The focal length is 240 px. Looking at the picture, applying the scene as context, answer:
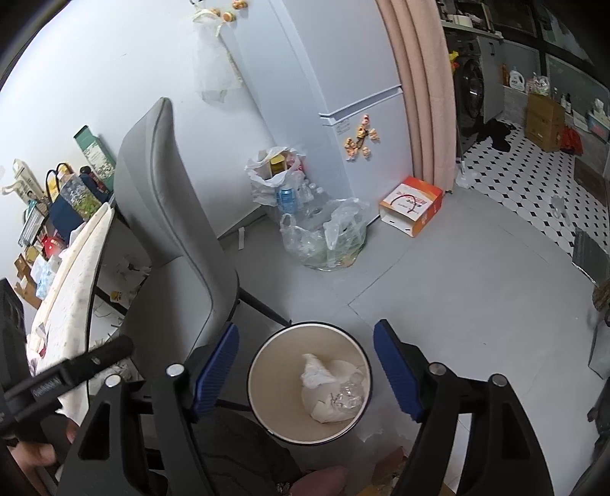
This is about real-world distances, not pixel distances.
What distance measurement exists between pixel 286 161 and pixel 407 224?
0.63 metres

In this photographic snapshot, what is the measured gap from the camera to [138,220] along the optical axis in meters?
0.62

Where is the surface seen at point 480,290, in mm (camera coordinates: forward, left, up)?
(719, -680, -110)

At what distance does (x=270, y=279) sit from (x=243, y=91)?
0.95 metres

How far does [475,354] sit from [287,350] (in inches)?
25.59

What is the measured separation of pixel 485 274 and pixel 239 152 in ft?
4.21

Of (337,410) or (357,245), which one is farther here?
(357,245)

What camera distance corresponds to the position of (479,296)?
70.8cm

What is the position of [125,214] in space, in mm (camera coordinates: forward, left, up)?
(605, 602, 157)

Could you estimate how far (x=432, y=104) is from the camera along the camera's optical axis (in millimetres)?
683

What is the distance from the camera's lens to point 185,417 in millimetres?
54

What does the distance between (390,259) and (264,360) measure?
698 mm

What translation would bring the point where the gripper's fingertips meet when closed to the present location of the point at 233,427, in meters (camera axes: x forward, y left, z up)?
(0.196, 0.128, -0.256)

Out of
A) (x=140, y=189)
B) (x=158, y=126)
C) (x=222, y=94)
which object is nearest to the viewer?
(x=158, y=126)

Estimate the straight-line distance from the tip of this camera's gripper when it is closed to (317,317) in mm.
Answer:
802

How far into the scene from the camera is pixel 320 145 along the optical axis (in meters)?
0.83

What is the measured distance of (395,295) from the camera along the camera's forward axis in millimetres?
848

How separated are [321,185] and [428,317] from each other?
735 millimetres

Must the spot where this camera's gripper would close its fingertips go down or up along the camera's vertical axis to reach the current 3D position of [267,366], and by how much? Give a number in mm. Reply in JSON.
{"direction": "down", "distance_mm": 186}

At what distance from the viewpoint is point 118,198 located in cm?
56.6

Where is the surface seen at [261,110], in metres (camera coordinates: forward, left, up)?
(0.945, 0.209, 0.729)

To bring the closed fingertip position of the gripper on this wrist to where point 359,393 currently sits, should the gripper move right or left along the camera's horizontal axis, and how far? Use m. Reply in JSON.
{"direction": "right", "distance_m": 0.139}

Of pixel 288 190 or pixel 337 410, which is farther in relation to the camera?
pixel 288 190

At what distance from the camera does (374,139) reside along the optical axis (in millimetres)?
803

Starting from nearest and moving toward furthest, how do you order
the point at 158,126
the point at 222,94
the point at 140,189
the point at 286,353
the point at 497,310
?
the point at 158,126 < the point at 286,353 < the point at 140,189 < the point at 497,310 < the point at 222,94

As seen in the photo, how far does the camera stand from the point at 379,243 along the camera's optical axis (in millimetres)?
1011

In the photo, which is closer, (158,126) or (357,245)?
(158,126)
